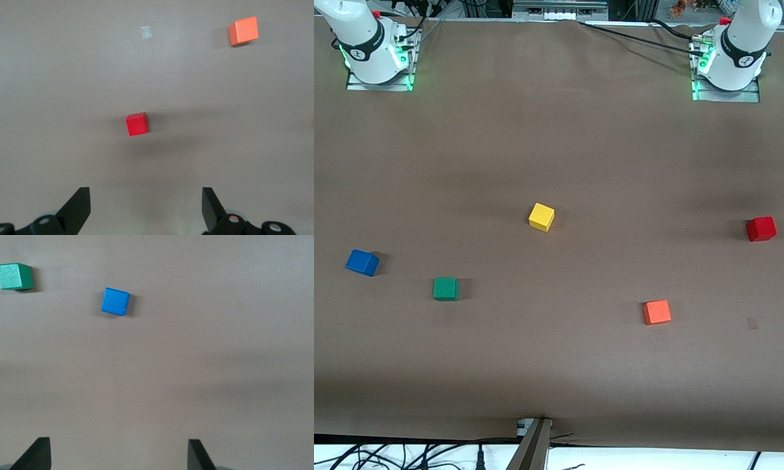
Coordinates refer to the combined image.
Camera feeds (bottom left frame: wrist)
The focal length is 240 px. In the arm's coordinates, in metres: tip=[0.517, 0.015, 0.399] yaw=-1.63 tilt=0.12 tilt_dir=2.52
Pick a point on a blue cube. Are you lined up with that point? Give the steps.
Blue cube: at (115, 301)
Spot straight below the gripper: (141, 348)
Error right in the picture ≈ -0.051 m
Error up in the picture ≈ 0.108 m
Picture right, in the arm's axes = (cos(yaw), sin(yaw)) = (cos(-1.63), sin(-1.63)) = (-0.059, -0.998)
Picture up, in the arm's axes = (-sin(yaw), cos(yaw)) = (0.998, -0.059)
Move = error right × picture right + error up × picture up = -0.051 × (-0.059, -0.998) + 0.108 × (0.998, -0.059) = (0.111, 0.045) m
Goal = tip + move = (0.517, 0.015) + (0.111, 0.045) = (0.628, 0.060) m
Distance to move = √(0.111² + 0.045²) = 0.120 m
Lined up (within 0.02 m)? 0.120 ≥ 0.02, so no
